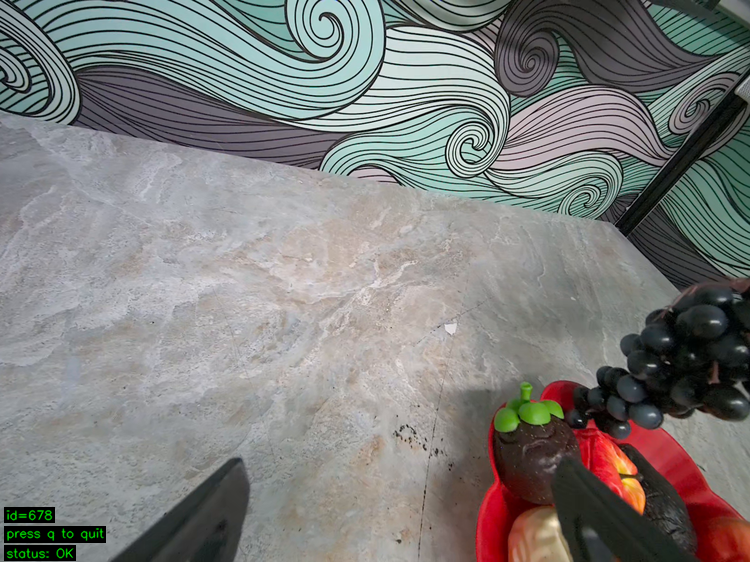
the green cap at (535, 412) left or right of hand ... right
